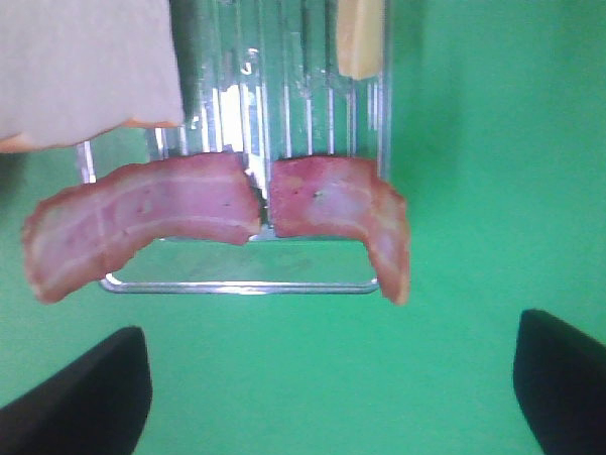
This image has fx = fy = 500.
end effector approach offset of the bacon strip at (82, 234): 100 mm
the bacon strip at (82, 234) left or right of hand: Left
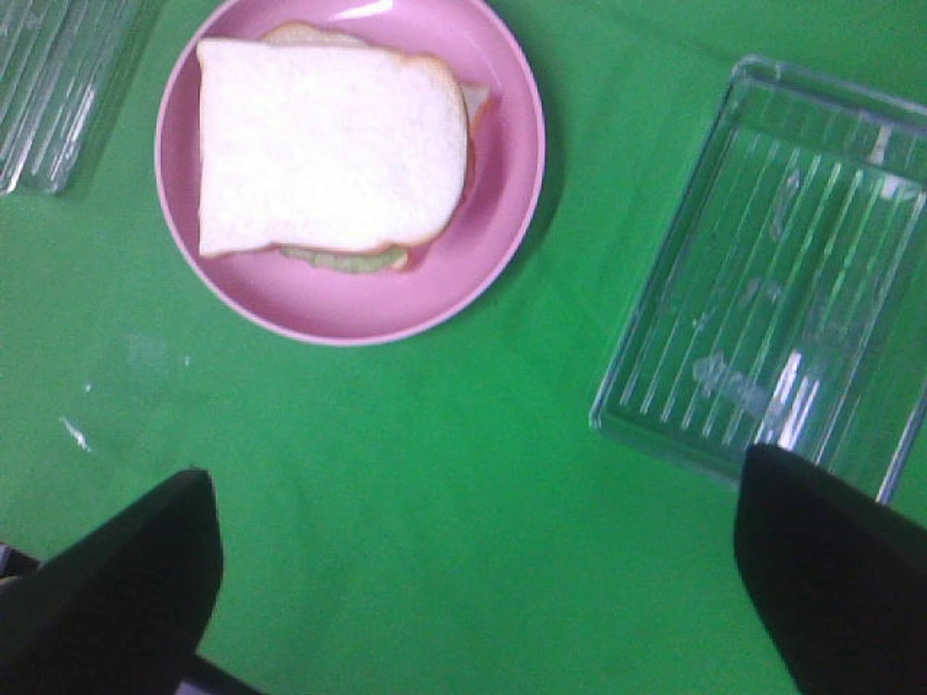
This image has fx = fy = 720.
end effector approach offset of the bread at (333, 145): 253 mm
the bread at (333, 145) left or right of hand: Left
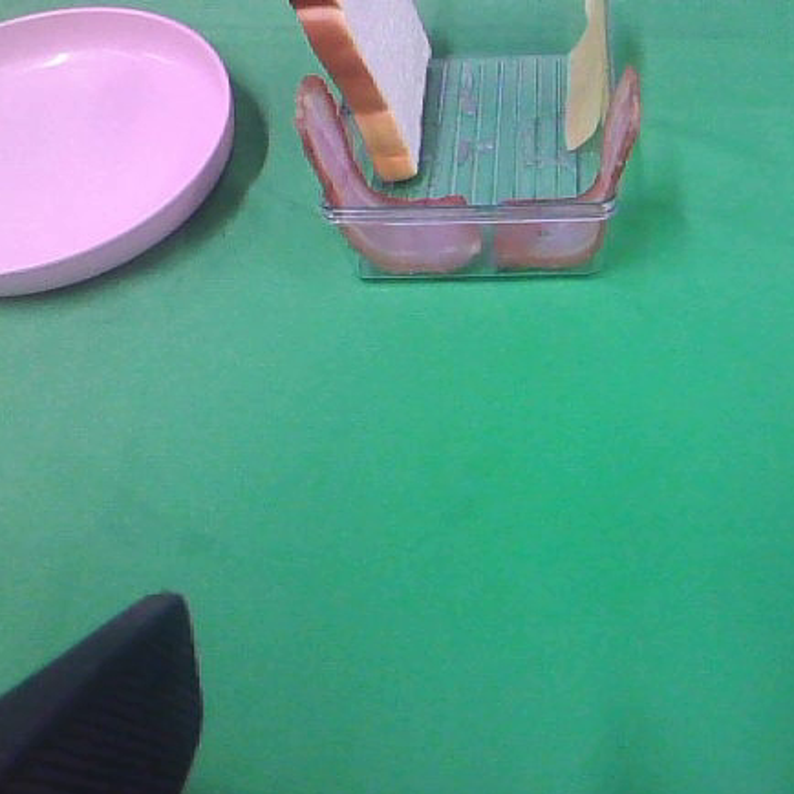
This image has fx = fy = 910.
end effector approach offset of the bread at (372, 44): 363 mm
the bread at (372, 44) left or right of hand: Left
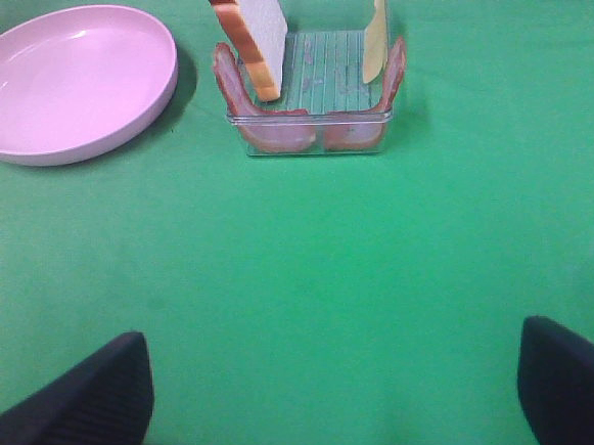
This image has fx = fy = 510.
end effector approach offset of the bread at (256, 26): 364 mm
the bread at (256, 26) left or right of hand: Left
